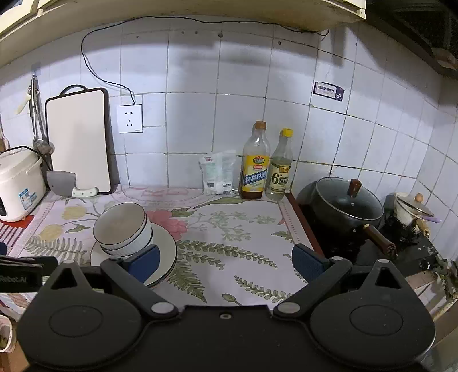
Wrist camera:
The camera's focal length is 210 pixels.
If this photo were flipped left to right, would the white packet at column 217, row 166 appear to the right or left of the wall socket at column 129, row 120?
left
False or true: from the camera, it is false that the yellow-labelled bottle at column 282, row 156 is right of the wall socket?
false
